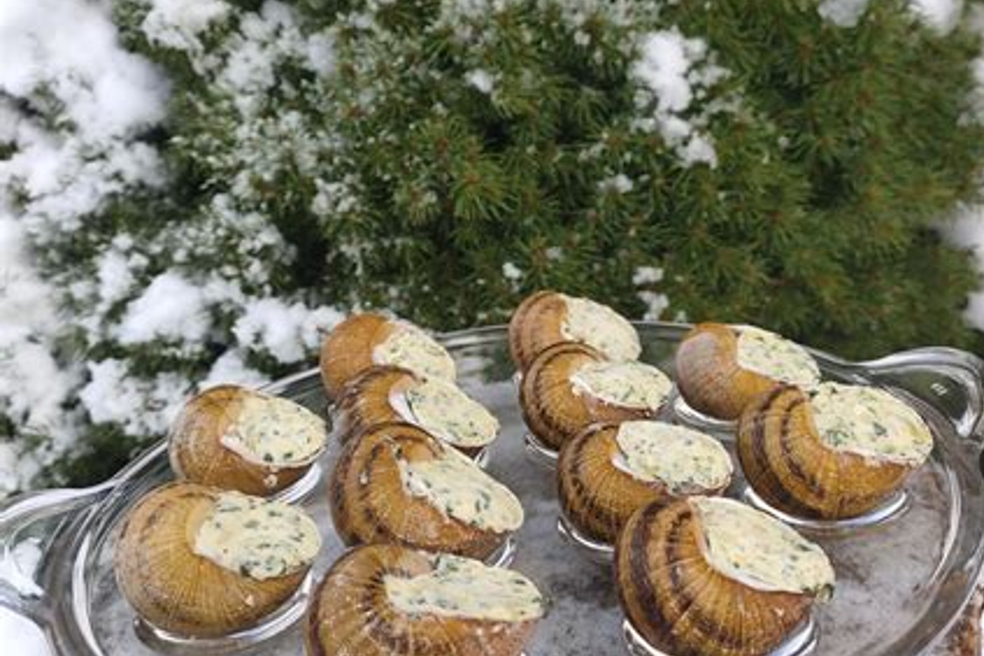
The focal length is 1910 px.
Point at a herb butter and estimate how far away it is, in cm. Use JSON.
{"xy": [466, 592], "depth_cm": 33.2}
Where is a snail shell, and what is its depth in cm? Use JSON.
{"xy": [417, 631], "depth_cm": 32.0}
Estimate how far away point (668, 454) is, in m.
0.373
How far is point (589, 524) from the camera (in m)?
0.369
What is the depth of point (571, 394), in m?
0.401
